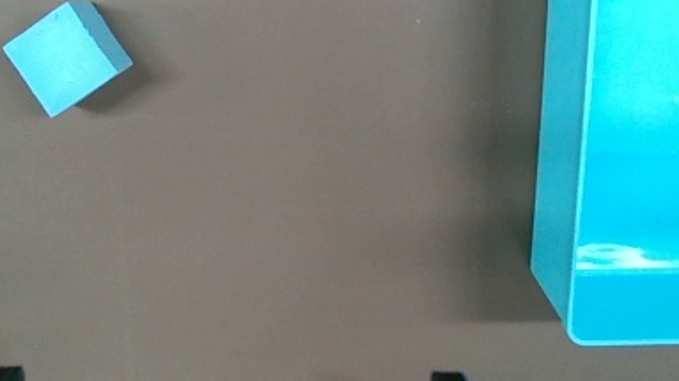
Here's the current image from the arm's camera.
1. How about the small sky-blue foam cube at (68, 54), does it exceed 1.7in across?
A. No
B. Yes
B. Yes
